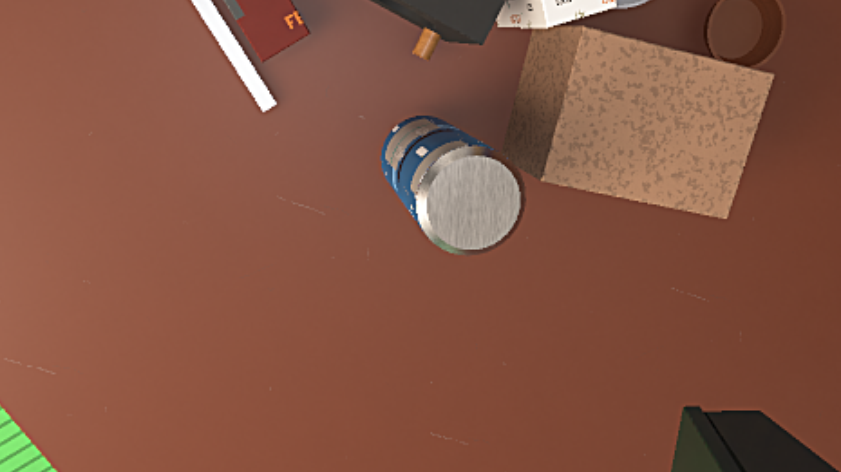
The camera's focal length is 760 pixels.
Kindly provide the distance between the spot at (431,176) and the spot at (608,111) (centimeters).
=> 12
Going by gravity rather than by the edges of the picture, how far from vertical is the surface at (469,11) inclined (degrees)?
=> 90
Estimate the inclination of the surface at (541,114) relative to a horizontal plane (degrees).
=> 90
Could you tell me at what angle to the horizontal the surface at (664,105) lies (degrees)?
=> 0
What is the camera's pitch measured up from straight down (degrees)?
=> 19
